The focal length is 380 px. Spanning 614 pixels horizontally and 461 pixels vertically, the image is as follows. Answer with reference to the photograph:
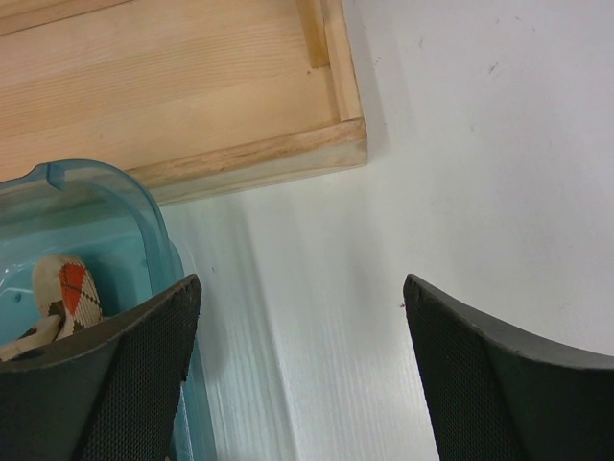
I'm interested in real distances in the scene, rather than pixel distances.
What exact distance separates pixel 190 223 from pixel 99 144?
4.80 inches

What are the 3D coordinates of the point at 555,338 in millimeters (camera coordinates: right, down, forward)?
(175, 75, 260)

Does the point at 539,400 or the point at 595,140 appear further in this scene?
the point at 595,140

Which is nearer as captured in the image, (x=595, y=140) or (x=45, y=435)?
(x=45, y=435)

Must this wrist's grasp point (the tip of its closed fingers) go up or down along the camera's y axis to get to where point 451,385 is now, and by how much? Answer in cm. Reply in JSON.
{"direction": "down", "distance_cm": 2.2}

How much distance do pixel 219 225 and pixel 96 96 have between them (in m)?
0.184

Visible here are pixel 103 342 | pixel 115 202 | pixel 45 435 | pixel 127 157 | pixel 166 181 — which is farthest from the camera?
pixel 127 157

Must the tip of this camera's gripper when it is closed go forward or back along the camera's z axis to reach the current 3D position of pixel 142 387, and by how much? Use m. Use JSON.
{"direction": "back", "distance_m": 0.052}

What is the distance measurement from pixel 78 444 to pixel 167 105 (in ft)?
1.067

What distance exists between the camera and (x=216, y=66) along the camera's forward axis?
34.3 cm

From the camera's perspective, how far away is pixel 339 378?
0.913 ft

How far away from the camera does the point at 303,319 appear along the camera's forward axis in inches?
11.45

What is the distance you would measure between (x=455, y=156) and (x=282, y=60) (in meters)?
0.171

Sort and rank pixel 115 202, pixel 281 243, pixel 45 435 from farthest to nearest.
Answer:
pixel 281 243, pixel 115 202, pixel 45 435

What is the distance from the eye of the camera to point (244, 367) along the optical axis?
11.48 inches

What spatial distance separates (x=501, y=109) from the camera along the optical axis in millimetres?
298

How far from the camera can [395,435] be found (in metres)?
0.265

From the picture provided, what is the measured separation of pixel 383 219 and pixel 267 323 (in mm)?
122

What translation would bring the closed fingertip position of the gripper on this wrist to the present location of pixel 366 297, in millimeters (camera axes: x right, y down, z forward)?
(48, 29, 137)

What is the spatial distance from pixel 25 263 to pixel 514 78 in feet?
1.492

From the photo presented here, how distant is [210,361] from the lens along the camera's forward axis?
0.297 meters

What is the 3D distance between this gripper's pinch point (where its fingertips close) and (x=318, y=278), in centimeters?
14.8

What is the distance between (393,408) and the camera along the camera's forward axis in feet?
0.880

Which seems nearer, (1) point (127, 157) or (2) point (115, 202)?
(2) point (115, 202)

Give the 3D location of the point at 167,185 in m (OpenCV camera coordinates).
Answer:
(-0.105, -0.035, 0.285)

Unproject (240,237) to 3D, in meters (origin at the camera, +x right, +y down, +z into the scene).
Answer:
(-0.054, 0.005, 0.312)

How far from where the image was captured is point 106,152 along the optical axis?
13.55 inches
